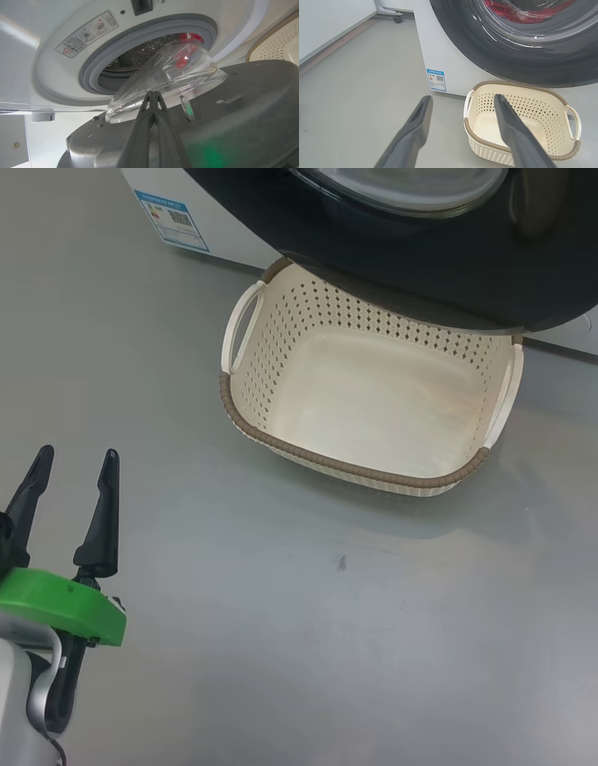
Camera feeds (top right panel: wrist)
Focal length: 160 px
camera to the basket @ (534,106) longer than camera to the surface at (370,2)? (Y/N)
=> N.
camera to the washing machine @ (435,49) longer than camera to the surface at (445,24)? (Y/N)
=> Y.
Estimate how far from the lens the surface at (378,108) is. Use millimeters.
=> 596
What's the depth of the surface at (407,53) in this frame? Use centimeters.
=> 83.9
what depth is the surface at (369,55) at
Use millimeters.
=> 827
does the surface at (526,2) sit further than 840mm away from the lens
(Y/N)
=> N.
